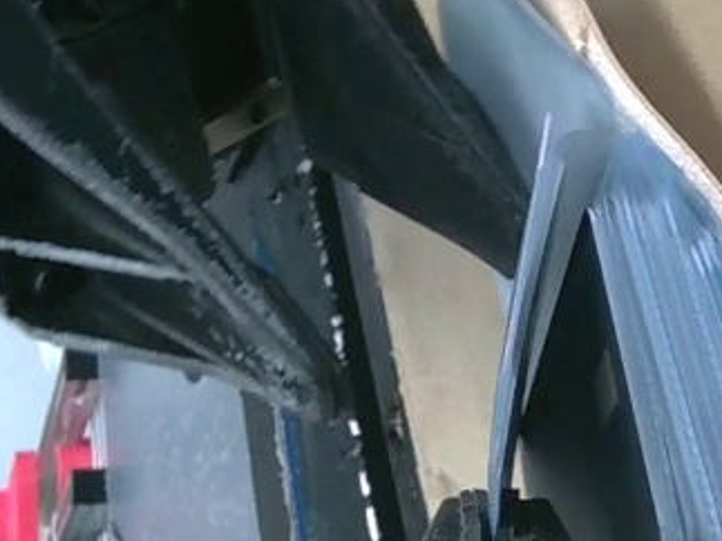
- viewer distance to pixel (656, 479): 4.6 inches
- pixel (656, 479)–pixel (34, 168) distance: 5.4 inches
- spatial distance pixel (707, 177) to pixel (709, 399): 1.4 inches
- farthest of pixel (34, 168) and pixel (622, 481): Pixel (34, 168)
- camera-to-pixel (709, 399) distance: 4.7 inches
